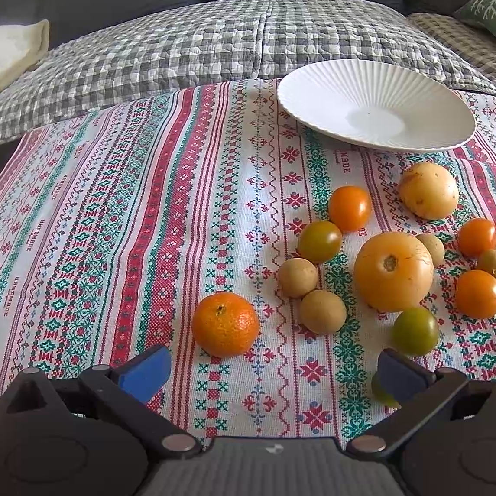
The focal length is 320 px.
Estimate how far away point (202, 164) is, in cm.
28.4
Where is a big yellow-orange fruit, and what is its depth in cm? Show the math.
Position in the image: (393, 271)
Edge pixels: (392, 231), (395, 312)
Apparent size = √((395 - 392)² + (312 - 231)²) = 81 px
Actual size ≈ 4.9 cm
Distance = focal length · actual size / apparent size = 320 · 4.9 / 81 = 19.4 cm
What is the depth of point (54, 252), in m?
0.246
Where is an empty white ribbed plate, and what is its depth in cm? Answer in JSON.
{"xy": [375, 104], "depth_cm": 33.1}
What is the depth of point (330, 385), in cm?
17.8
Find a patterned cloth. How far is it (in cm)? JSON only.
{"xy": [154, 238], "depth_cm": 24.6}
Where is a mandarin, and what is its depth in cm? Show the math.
Position in the image: (226, 324)
Edge pixels: (192, 333), (257, 316)
Apparent size = √((257 - 192)² + (333 - 316)²) = 67 px
Actual size ≈ 3.7 cm
Distance = focal length · actual size / apparent size = 320 · 3.7 / 67 = 17.7 cm
